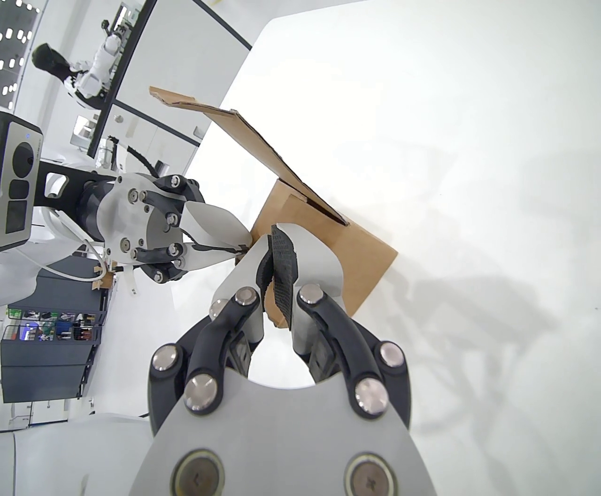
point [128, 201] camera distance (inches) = 6.7
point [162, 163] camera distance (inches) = 31.4
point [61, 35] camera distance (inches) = 173.3
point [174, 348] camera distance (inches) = 2.8
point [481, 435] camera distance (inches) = 4.6
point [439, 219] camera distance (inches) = 6.3
